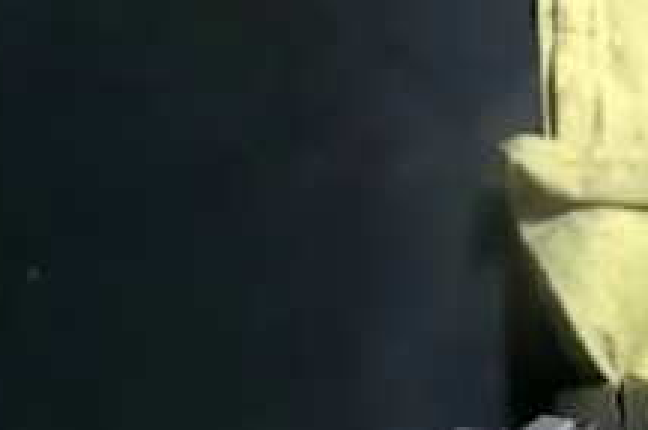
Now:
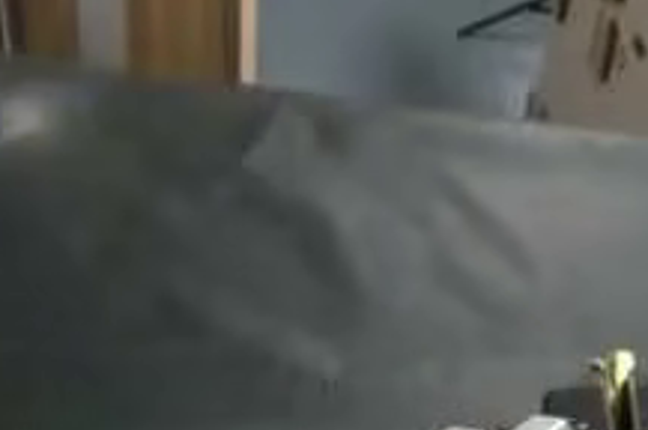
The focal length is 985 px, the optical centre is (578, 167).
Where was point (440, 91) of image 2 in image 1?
out of view
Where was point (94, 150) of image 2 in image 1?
out of view
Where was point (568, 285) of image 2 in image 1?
out of view
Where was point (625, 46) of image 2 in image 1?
out of view
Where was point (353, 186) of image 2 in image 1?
out of view
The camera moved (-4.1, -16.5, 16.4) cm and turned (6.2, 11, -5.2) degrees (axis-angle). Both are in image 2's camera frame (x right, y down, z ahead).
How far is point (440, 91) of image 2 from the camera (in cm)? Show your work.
In image 1: out of view, so can't triangulate
Depth by eye ~ 213.1 cm
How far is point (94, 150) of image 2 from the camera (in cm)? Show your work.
In image 1: out of view, so can't triangulate
Depth by eye ~ 38.9 cm
